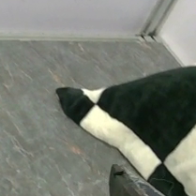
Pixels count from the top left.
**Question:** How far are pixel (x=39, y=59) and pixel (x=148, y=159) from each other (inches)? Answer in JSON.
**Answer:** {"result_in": 10.9}

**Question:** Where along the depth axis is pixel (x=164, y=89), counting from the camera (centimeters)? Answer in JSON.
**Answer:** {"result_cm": 59.6}

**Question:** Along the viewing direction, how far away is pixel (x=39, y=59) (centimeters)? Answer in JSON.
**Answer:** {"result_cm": 74.3}

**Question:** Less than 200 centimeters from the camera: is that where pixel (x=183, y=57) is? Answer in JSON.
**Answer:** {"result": true}

